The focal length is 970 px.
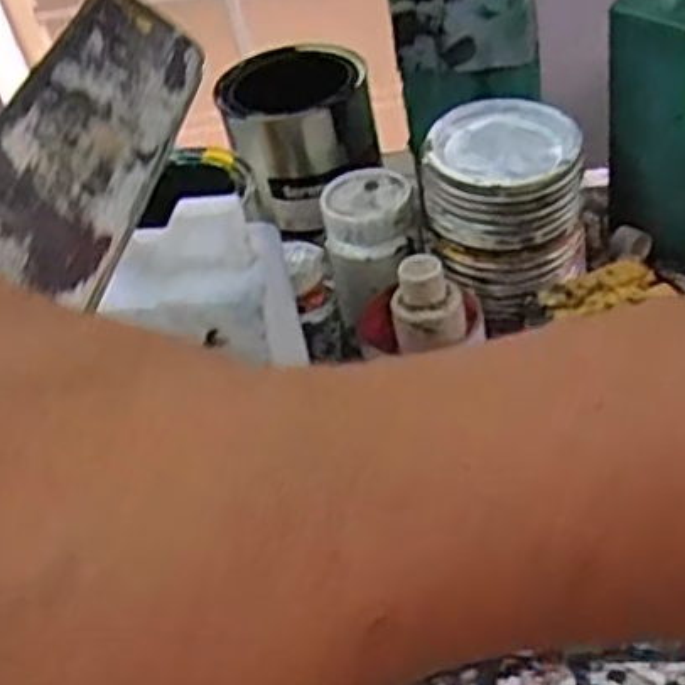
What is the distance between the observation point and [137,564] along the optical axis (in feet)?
0.336

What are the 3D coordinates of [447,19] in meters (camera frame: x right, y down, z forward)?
(0.070, -0.214, 0.627)

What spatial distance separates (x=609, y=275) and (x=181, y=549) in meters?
0.565

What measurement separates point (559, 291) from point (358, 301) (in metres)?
0.133

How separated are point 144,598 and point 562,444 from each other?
0.072 meters

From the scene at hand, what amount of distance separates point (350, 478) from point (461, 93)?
57.3cm

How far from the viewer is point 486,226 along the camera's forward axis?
607 mm

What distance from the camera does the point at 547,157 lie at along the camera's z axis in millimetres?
613

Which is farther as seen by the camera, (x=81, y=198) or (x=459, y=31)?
(x=459, y=31)

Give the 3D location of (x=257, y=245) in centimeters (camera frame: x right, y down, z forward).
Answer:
(-3.9, -4.5, 45.2)

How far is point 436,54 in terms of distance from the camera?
64.4 centimetres

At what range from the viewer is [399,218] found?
24.95 inches

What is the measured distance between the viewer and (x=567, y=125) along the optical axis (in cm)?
62.2

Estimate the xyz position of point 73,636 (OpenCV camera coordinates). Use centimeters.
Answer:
(-2.5, 2.8, 9.7)

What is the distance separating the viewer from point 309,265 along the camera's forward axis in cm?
58.7

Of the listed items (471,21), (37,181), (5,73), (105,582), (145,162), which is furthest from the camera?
(5,73)

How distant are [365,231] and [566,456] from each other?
1.606 feet

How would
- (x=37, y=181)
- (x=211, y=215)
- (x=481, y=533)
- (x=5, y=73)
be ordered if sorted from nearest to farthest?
(x=481, y=533) < (x=37, y=181) < (x=211, y=215) < (x=5, y=73)

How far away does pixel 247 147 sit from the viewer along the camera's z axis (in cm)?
68.8

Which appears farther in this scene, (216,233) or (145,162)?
(216,233)

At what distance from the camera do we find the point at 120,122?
20.3 cm

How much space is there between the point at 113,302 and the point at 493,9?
1.088ft

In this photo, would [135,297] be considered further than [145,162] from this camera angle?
Yes
